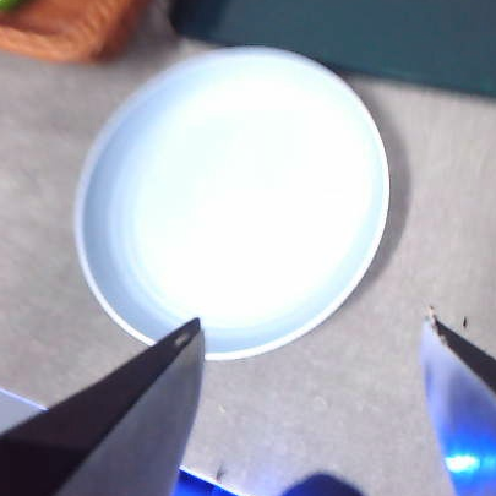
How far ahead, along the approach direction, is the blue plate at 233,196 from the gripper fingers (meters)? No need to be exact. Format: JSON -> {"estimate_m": 0.24}
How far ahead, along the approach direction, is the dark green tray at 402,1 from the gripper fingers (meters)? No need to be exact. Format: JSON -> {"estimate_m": 0.30}
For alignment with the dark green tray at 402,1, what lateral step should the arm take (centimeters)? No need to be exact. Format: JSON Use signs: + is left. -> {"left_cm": -6}
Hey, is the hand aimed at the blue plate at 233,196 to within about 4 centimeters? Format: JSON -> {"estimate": false}
